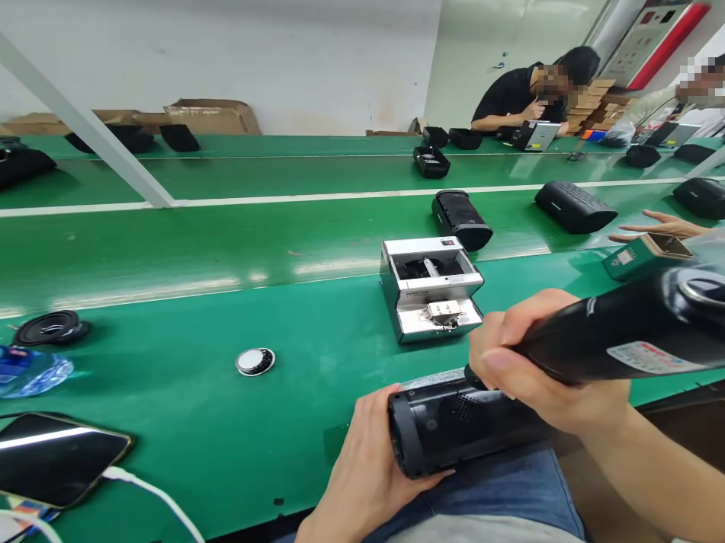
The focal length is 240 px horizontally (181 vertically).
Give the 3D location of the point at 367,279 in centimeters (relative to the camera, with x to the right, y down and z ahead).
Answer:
(1.2, 2.2, 49.8)

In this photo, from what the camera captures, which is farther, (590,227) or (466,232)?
(590,227)

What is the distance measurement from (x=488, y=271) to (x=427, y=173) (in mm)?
594

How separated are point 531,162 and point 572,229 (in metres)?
0.890

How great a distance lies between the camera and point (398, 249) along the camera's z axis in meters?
0.369

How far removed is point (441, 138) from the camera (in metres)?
1.209

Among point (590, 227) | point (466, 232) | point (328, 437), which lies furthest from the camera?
point (590, 227)

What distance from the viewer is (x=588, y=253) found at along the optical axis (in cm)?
55.0

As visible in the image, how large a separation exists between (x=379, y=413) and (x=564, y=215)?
30.96 inches

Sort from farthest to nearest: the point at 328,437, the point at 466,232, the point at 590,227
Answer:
1. the point at 590,227
2. the point at 466,232
3. the point at 328,437

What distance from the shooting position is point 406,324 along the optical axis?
347mm

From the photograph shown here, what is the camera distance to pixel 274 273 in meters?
0.533

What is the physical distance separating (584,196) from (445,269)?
1.903ft

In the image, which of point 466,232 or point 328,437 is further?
point 466,232

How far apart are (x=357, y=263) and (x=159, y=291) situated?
0.380 m

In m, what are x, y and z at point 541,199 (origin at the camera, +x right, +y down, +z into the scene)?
(0.580, -0.312, 0.701)

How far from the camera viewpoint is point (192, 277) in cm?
54.8

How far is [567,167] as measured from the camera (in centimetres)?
142.8

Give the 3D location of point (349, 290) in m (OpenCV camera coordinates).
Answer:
(-0.024, 0.051, 0.481)

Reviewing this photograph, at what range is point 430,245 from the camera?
370 millimetres

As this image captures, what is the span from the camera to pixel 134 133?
109.7cm

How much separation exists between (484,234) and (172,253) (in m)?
0.712
